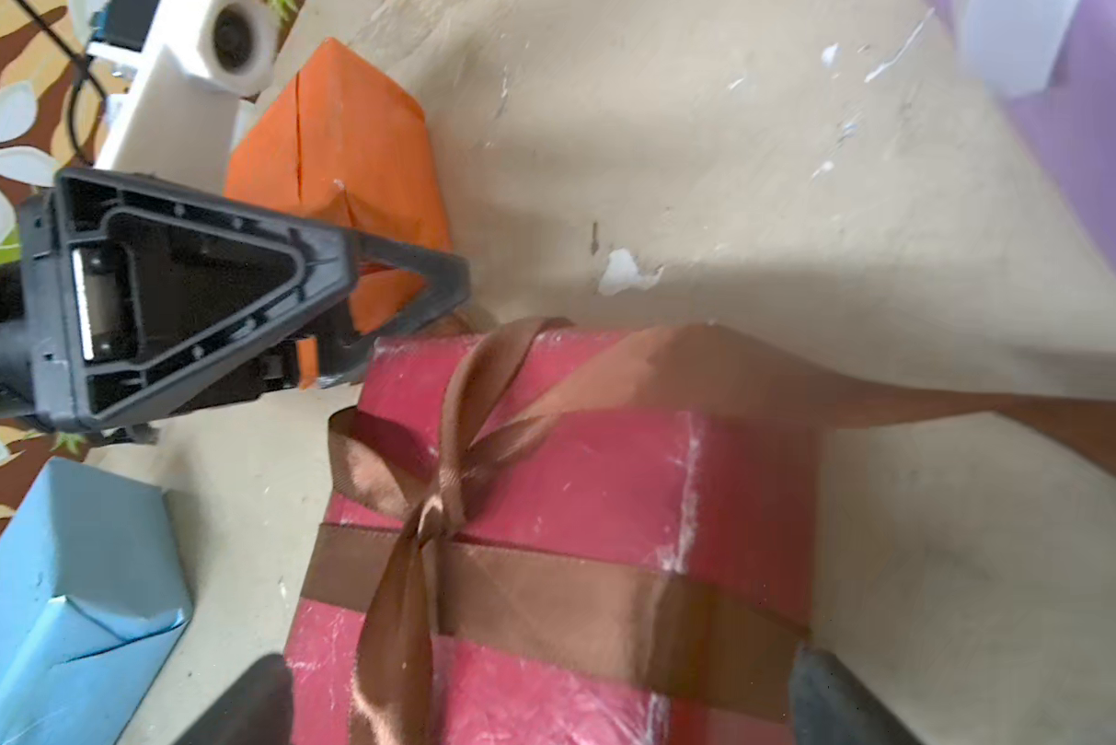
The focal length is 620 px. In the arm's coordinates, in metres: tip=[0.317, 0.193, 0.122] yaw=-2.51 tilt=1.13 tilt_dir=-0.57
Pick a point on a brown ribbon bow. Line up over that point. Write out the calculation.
Brown ribbon bow: pixel (439, 493)
Spot straight below the gripper: (650, 699)
Gap right in the picture ≈ -0.054 m
Gap up in the picture ≈ 0.045 m
Picture right, in the arm's axes = (cos(yaw), sin(yaw)) = (cos(-2.51), sin(-2.51)) = (-0.807, -0.590)
Picture up, in the arm's axes = (-sin(yaw), cos(yaw)) = (0.590, -0.807)
Move = gap right × picture right + gap up × picture up = -0.054 × (-0.807, -0.590) + 0.045 × (0.590, -0.807) = (0.070, -0.004) m
New position = tip + move = (0.317, 0.193) + (0.070, -0.004) = (0.387, 0.189) m
Distance to move = √(0.070² + (-0.004)²) = 0.070 m
Already lined up (within 0.02 m)? 0.070 ≥ 0.02, so no
